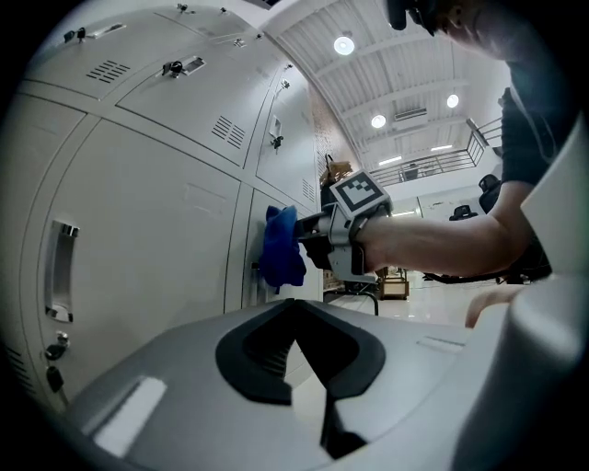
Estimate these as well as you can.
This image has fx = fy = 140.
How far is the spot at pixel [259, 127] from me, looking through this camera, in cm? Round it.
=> 30 centimetres
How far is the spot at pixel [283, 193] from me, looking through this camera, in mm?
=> 343 millimetres
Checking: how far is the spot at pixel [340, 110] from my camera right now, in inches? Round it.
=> 114 inches
